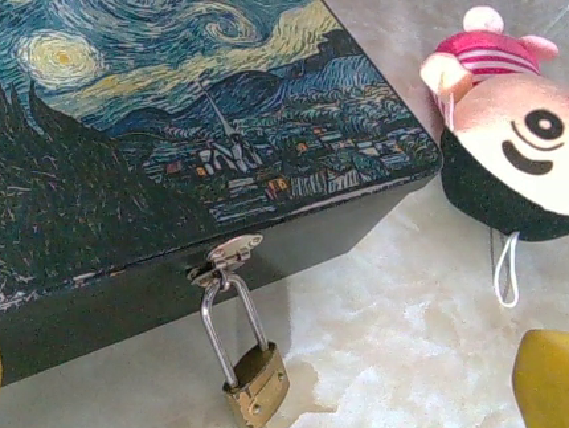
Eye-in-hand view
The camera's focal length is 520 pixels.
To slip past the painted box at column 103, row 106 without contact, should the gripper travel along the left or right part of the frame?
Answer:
Right
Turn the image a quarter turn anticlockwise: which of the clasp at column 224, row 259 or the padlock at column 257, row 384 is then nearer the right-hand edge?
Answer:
The padlock
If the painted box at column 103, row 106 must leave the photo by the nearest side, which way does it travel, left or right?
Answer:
Left
